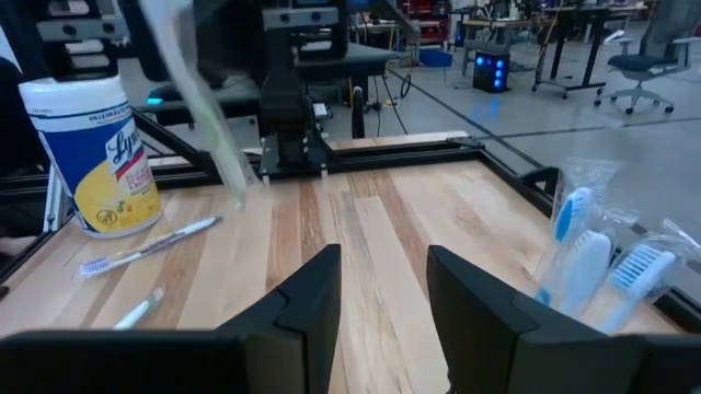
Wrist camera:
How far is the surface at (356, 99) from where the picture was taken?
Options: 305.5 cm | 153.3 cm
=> 153.3 cm
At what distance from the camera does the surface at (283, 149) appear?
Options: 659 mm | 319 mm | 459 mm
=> 659 mm
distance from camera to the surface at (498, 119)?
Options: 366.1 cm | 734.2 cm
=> 366.1 cm
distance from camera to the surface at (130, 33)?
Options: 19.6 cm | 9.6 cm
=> 19.6 cm
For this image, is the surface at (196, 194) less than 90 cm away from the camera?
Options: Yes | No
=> Yes
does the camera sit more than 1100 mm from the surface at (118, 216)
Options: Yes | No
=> No
